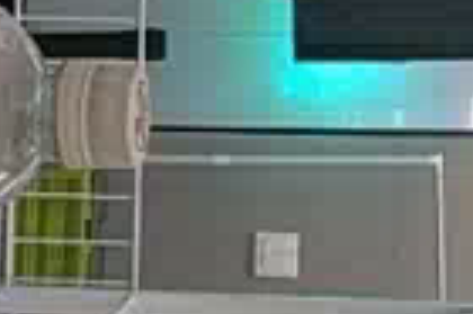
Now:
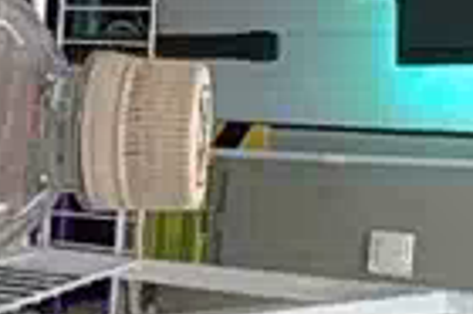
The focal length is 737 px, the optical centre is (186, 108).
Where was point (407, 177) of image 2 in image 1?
[289, 176]
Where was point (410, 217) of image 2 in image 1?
[297, 217]
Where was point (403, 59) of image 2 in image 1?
[301, 55]
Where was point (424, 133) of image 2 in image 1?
[303, 132]
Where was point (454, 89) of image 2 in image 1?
[331, 87]
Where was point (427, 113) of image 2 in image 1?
[306, 111]
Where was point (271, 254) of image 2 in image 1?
[155, 262]
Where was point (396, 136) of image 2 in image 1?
[277, 136]
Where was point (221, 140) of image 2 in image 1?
hidden
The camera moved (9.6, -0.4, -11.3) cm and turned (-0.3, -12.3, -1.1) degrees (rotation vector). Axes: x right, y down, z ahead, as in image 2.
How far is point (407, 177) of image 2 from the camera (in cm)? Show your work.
In image 1: (289, 176)
Lens distortion: small
Corrected for the turn = (289, 176) rotated by (0.3, 12.3, 1.1) degrees = (456, 179)
Shift in x = 456 - 407 = 49 px
Pixels from centre = 456 - 186 = 270 px
Depth = (focal length * move right - pixels from centre * move ahead) / shift = (737 * 9.6 - 270 * (-11.3)) / 49 = (7075.2 - (-3051)) / 49 = 10126.2 / 49 = 206.7 cm
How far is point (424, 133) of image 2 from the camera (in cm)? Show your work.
In image 1: (303, 132)
Lens distortion: small
Corrected for the turn = (303, 132) rotated by (0.3, 12.3, 1.1) degrees = (473, 133)
Shift in x = 473 - 424 = 49 px
Pixels from centre = 473 - 186 = 287 px
Depth = (focal length * move right - pixels from centre * move ahead) / shift = (737 * 9.6 - 287 * (-11.3)) / 49 = (7075.2 - (-3243.1)) / 49 = 10318.3 / 49 = 210.6 cm
